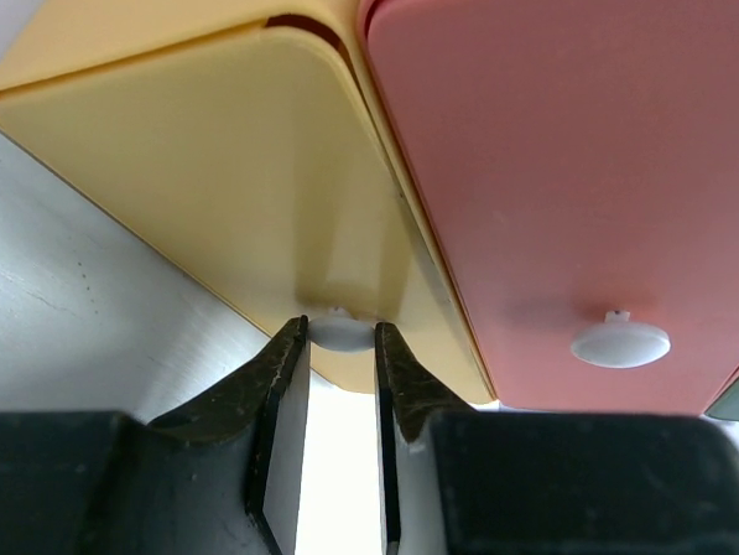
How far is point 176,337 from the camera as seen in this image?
0.445 ft

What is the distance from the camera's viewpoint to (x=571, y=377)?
157 millimetres

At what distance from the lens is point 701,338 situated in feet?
0.391

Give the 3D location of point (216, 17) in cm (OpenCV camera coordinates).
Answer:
(-2.1, -3.5, 6.4)

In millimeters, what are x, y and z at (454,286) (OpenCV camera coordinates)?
(20, 2, 117)

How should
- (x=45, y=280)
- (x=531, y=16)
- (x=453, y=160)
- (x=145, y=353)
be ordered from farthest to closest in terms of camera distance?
1. (x=145, y=353)
2. (x=45, y=280)
3. (x=453, y=160)
4. (x=531, y=16)

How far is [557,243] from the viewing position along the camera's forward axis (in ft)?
0.308

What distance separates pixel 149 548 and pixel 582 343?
0.327ft

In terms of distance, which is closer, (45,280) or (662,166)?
(662,166)

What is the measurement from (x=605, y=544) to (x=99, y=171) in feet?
0.337

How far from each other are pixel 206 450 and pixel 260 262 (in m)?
0.069

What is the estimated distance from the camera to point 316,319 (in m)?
0.145

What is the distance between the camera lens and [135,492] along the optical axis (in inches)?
1.73

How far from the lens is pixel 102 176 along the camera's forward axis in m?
0.097

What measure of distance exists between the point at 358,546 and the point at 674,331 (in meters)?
0.207

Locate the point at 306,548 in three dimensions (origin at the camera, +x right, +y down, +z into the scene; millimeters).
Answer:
(-27, 114, 203)

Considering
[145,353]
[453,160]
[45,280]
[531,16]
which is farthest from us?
[145,353]

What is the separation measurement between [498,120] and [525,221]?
2.5cm

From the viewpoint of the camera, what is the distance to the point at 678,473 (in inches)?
1.25

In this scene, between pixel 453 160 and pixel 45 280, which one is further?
pixel 45 280

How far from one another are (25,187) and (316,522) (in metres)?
0.178

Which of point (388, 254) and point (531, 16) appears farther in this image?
point (388, 254)

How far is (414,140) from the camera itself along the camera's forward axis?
7.7 centimetres
